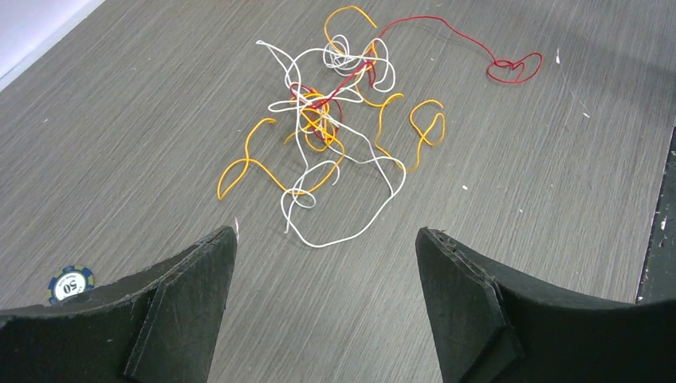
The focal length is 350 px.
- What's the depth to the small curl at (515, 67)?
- 42.9 centimeters
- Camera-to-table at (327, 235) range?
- 34.4 centimeters
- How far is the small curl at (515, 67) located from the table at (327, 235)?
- 31.9 centimeters
